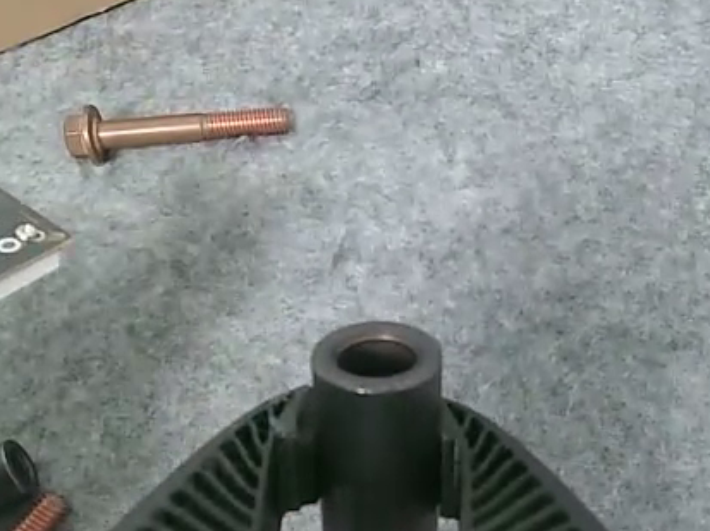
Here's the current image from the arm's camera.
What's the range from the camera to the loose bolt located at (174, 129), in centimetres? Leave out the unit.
27.9
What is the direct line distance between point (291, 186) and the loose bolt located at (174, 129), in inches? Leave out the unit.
1.8
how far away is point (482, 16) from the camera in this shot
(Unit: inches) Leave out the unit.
11.7
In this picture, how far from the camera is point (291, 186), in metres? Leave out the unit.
0.273
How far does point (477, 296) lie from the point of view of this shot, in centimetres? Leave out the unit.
24.8
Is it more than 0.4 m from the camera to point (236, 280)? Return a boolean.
false
